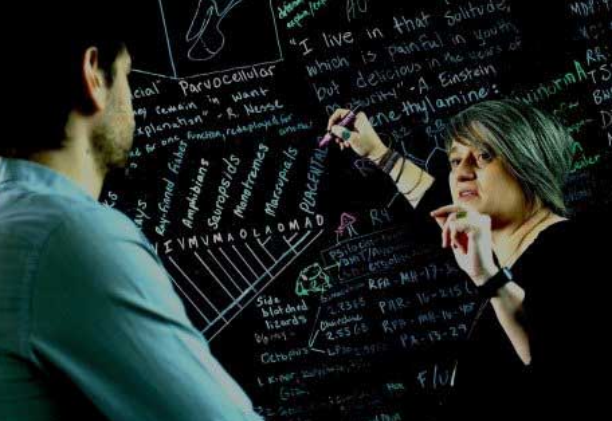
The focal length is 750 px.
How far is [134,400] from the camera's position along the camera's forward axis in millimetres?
984

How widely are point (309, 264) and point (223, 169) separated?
0.54 meters

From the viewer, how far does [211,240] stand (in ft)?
10.2

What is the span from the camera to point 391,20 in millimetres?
3246

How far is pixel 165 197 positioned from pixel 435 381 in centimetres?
136

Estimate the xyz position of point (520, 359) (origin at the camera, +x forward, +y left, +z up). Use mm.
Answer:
(2358, -671, -470)

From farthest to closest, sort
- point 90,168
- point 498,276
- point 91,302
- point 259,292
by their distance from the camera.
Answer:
point 259,292
point 498,276
point 90,168
point 91,302

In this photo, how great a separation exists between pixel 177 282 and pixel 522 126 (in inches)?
58.9

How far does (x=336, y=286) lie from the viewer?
3.14 metres

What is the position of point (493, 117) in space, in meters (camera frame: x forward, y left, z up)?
(2.72, -0.67, 0.34)

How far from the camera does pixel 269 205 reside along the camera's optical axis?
3.15 meters

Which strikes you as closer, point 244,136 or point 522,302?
point 522,302

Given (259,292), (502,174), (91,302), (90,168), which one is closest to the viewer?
(91,302)

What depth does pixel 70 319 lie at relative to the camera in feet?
3.21

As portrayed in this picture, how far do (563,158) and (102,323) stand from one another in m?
2.15

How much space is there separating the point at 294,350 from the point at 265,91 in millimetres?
1098

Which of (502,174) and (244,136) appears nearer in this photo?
(502,174)

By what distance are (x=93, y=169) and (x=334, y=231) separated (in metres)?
1.95

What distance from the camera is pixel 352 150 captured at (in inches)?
126

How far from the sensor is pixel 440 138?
3.23 m

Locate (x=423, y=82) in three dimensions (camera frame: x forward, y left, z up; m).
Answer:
(3.24, -0.50, 0.55)

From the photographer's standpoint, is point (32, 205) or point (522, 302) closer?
point (32, 205)

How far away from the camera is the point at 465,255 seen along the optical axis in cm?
223
